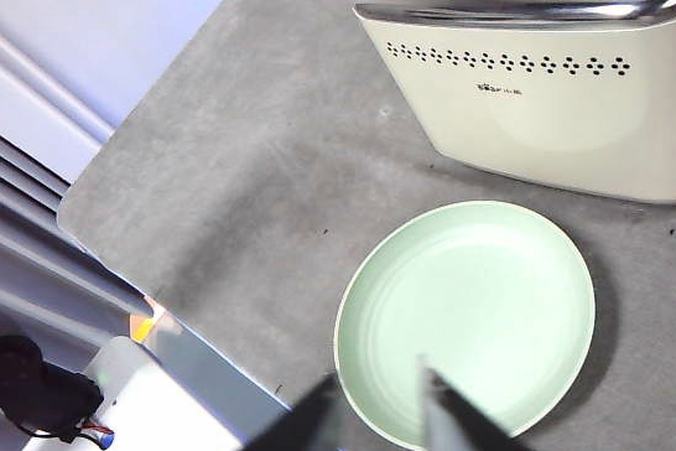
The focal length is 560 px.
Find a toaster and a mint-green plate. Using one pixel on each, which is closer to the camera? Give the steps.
Toaster: at (615, 88), depth: about 30.6 cm
Mint-green plate: at (478, 289), depth: about 42.8 cm
Depths: 30.6 < 42.8
Closer to the camera: toaster
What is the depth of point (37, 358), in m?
0.451
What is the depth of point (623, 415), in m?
0.347
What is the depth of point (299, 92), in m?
0.671
